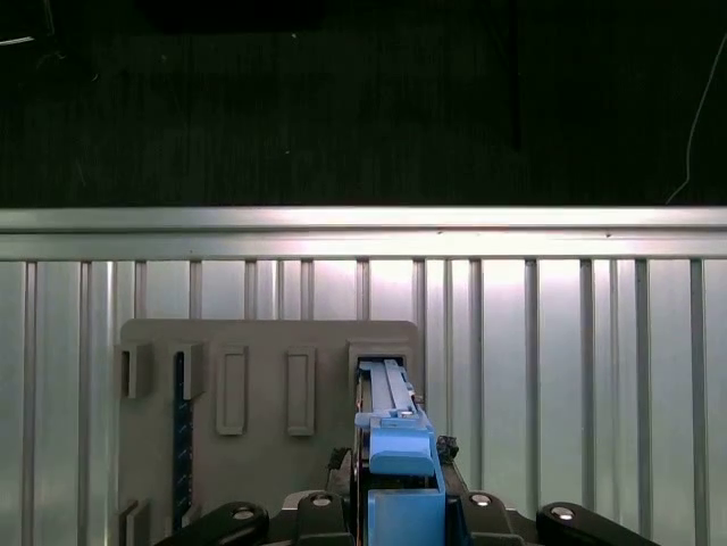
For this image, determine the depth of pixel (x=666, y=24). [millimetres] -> 1148
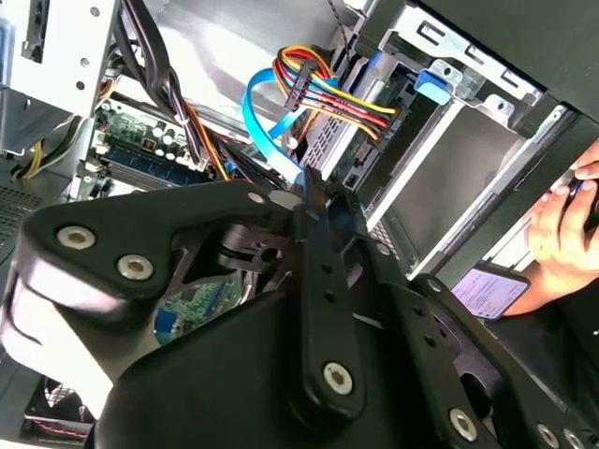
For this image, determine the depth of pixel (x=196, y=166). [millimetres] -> 309
